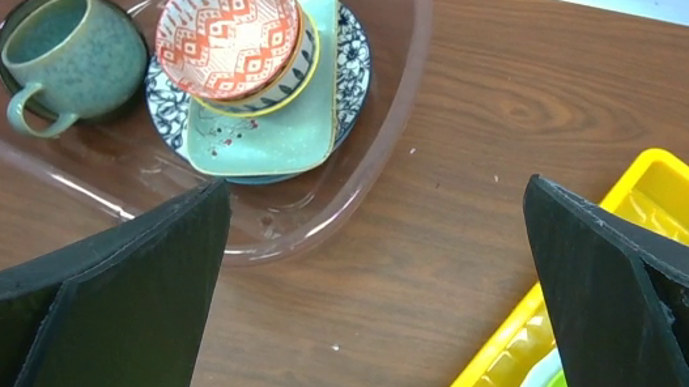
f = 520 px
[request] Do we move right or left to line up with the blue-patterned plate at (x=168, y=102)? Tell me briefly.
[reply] Looks like left.
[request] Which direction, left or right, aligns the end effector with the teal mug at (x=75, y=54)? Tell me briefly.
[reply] Should be left.
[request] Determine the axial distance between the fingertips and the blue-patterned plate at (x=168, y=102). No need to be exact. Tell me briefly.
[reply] Roughly 25 cm.
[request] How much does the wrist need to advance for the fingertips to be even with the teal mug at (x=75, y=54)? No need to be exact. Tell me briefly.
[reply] About 24 cm, forward only.
